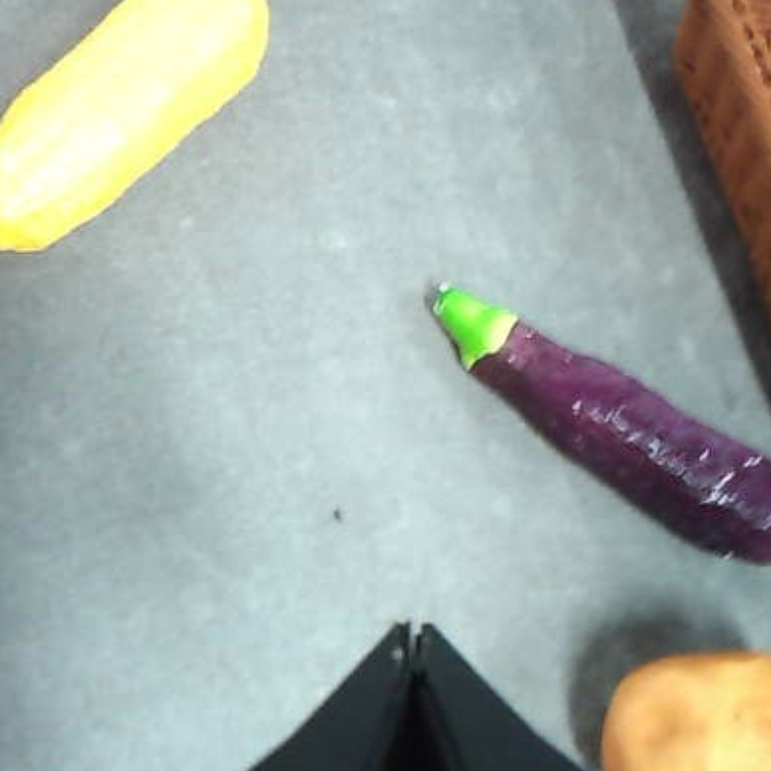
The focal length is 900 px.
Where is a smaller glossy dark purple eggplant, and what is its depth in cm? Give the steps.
Pixel: (696, 479)
Edge pixels: (591, 469), (641, 383)
Size in pixels = sqrt((641 - 591)^2 + (469 - 383)^2) = 99 px
Physical size: about 3.6 cm
Distance = focal length * physical size / size in pixels = 900 * 3.6 / 99 = 32.7 cm
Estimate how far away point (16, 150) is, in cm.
26.1
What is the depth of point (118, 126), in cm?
27.1
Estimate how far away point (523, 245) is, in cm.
36.9
